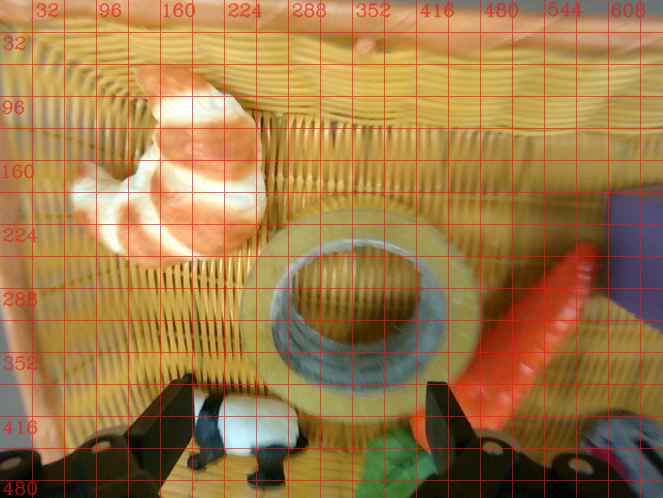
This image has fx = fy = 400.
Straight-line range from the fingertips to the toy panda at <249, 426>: 9.1 centimeters.
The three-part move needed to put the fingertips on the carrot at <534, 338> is 11.3 centimeters to the right, 1.5 centimeters up and 4.4 centimeters forward.
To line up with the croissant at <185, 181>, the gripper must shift left.
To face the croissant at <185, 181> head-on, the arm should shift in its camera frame up.
